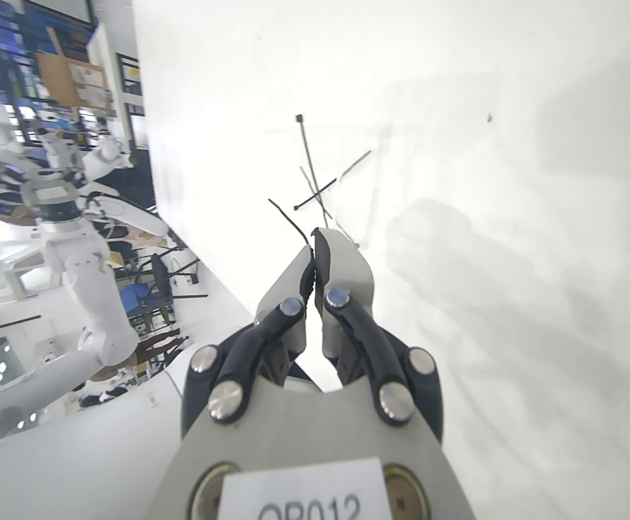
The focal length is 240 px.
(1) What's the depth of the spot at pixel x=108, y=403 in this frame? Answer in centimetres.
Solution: 44.1 centimetres.
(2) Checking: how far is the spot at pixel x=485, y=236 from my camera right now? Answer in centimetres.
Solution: 12.9 centimetres.
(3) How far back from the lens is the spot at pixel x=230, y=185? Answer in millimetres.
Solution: 338 millimetres.
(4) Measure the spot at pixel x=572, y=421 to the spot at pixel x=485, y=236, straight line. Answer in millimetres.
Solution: 105 millimetres.
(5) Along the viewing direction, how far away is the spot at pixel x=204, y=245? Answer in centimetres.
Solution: 46.2 centimetres.
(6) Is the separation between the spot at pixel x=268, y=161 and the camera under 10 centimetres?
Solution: No.
